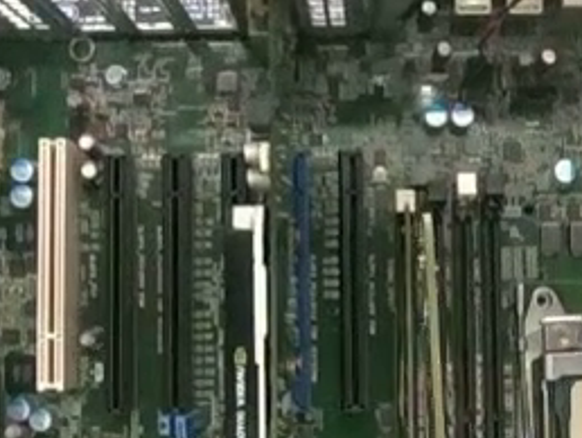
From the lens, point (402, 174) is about thirty-two centimetres away.
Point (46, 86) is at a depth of thirty-three centimetres.
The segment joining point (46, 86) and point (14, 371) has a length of ten centimetres.
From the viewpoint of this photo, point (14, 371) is thirty-two centimetres away.
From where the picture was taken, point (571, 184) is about thirty-one centimetres away.
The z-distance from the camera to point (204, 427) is thirty-one centimetres.
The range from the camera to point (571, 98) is thirty-two centimetres.
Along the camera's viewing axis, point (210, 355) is thirty-two centimetres out.
